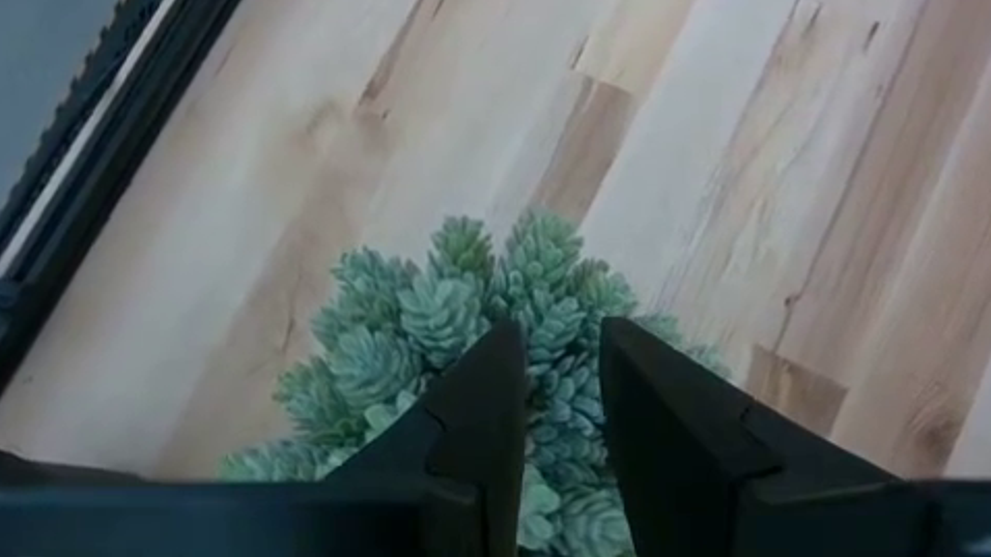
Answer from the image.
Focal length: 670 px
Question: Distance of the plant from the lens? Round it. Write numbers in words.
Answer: Seven inches.

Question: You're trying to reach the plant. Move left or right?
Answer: Left.

